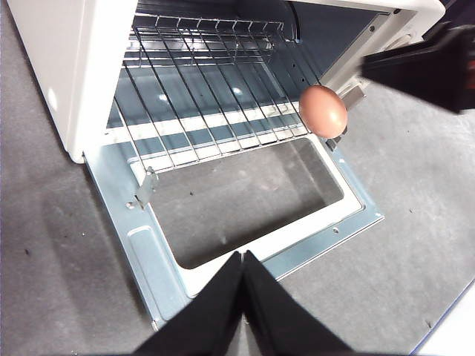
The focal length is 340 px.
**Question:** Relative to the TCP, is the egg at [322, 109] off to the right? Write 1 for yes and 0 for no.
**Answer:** 1

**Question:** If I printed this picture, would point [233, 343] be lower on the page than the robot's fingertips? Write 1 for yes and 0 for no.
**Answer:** 1.

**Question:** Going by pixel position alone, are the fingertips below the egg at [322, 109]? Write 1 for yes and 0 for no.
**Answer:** 1.

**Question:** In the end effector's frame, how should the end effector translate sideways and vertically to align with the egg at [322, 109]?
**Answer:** It's 7.4 centimetres right and 2.1 centimetres up in the gripper's frame.

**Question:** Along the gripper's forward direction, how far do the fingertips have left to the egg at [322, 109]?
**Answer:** It's 21.6 centimetres.

